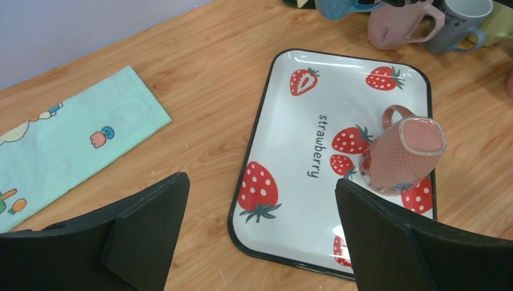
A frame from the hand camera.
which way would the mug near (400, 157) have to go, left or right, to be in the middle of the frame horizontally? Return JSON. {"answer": "left"}
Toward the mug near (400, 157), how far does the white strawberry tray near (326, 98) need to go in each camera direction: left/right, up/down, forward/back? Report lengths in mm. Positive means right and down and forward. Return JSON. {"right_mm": 47, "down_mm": 94, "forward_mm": -144}
